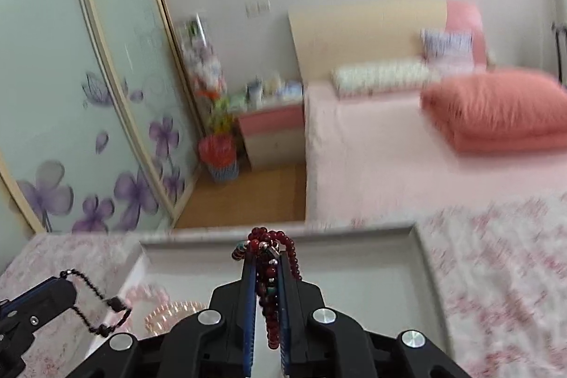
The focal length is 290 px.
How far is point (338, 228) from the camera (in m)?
0.290
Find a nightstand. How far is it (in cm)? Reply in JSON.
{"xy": [270, 130], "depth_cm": 193.5}
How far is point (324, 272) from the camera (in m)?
0.284
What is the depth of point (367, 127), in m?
1.254
